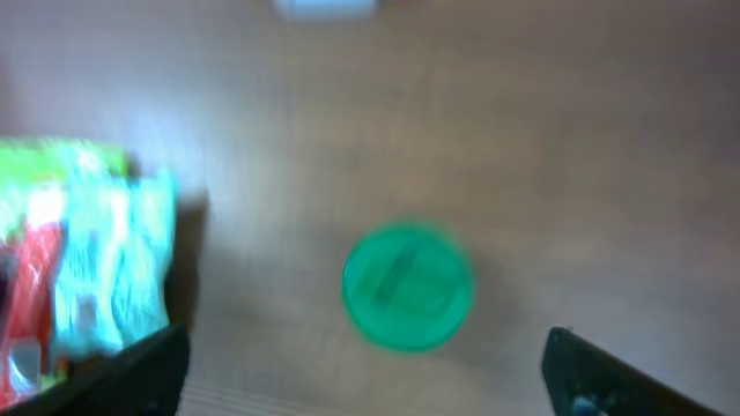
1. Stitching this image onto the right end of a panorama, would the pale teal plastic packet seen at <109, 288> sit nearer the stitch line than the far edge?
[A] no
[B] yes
[B] yes
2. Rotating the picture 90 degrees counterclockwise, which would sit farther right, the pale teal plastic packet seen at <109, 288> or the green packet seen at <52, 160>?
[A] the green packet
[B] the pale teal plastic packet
[B] the pale teal plastic packet
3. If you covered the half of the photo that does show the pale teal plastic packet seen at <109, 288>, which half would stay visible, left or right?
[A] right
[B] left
[A] right
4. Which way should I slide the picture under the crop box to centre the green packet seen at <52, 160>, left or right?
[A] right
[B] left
[A] right
